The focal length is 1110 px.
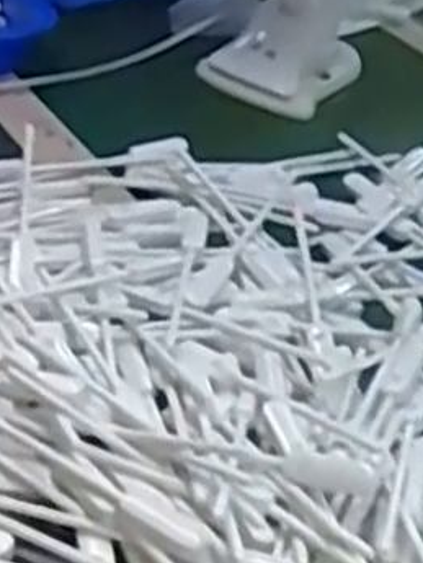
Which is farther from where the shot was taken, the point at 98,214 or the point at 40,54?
the point at 40,54

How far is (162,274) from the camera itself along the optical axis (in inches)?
25.26

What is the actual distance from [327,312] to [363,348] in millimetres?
47

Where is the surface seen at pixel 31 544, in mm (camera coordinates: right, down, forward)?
(-76, 112, 487)

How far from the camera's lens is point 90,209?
68.8 centimetres

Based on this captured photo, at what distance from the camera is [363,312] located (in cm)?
62.7

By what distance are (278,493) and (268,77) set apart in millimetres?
470

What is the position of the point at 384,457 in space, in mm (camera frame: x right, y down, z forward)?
(80, 81, 510)

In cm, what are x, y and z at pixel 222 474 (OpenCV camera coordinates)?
(0.5, 8.2, 47.7)

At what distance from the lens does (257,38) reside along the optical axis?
899mm

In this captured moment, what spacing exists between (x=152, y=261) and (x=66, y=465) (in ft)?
0.548

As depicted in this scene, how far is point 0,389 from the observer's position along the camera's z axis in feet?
1.754

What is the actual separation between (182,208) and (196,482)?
0.257 m

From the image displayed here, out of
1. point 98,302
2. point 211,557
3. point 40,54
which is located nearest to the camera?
point 211,557

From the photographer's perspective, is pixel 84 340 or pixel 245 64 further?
pixel 245 64

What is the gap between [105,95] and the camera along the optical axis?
2.938 feet

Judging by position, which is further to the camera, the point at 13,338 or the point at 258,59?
the point at 258,59

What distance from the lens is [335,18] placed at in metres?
1.000

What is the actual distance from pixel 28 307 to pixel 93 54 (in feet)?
1.139

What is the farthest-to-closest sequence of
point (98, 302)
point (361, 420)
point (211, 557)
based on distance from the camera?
point (98, 302)
point (361, 420)
point (211, 557)

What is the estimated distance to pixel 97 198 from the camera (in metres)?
0.726

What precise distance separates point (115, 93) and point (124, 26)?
59mm

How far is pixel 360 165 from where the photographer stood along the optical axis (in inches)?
31.80
